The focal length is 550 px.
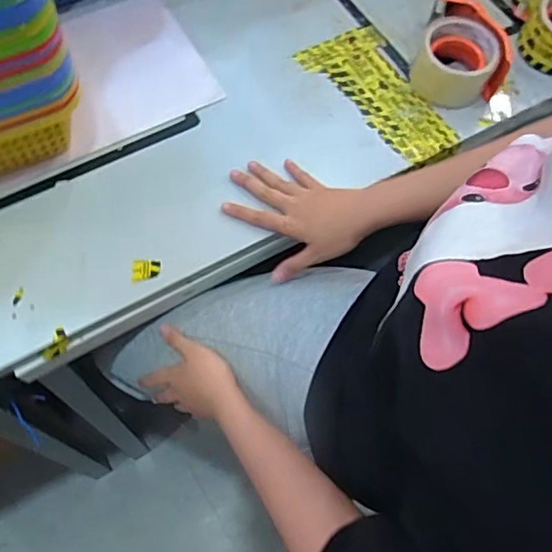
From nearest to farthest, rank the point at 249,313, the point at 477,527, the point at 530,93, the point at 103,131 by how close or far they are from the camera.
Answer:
1. the point at 477,527
2. the point at 249,313
3. the point at 103,131
4. the point at 530,93

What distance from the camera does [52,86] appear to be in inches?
21.06

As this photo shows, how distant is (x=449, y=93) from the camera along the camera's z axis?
2.313 feet

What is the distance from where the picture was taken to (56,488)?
44.52 inches

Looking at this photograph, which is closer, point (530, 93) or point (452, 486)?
point (452, 486)

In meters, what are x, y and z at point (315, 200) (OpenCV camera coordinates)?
(0.040, -0.078, 0.589)

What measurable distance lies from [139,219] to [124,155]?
3.52 inches

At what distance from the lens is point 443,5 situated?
27.75 inches

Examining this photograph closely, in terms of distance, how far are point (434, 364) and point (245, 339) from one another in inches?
12.63

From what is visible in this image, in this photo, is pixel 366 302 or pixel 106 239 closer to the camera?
pixel 366 302

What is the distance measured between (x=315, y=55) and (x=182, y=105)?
18.4cm

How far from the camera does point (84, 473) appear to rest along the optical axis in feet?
3.716

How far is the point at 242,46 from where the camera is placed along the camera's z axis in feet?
2.406

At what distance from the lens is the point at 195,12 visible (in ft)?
2.458

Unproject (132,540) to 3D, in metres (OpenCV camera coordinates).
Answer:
(-0.313, 0.577, 1.120)

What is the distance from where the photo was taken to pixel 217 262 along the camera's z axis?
588mm

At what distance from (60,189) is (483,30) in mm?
524

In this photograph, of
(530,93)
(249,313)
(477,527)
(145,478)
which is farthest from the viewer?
(145,478)

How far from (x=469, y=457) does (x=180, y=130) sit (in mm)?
487

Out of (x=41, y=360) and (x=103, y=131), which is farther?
(x=103, y=131)

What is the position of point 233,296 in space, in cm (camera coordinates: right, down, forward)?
(-4.8, 2.4, 61.0)

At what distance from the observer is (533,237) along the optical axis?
30.7 cm

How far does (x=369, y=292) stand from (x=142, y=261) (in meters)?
0.237
